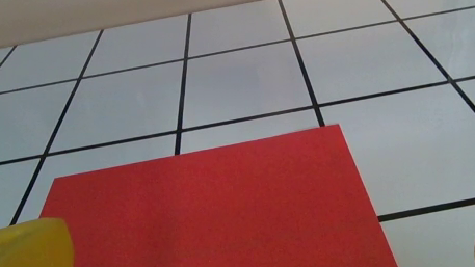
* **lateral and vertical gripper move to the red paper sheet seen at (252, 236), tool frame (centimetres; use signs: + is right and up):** -1, -10
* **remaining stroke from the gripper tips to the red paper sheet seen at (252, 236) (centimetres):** 9
